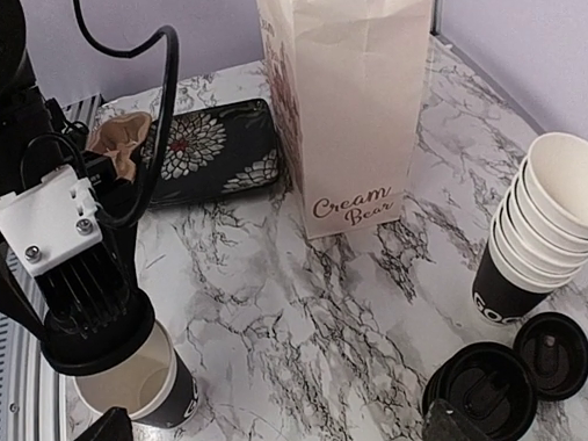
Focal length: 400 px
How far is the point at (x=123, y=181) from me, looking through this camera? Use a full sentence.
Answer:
Relative to the camera, the point at (x=123, y=181) sits at a depth of 22.3 centimeters.
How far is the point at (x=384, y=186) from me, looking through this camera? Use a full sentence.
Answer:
Relative to the camera, the point at (x=384, y=186) sits at a depth of 40.8 centimeters.
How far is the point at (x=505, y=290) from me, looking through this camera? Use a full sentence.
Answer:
Relative to the camera, the point at (x=505, y=290) sits at a depth of 30.9 centimeters.
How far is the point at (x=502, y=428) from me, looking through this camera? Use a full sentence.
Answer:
Relative to the camera, the point at (x=502, y=428) sits at a depth of 26.5 centimeters.
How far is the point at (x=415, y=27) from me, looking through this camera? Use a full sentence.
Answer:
Relative to the camera, the point at (x=415, y=27) sits at a depth of 27.7 centimeters.
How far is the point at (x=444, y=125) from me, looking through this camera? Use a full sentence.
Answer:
Relative to the camera, the point at (x=444, y=125) sits at a depth of 56.4 centimeters.
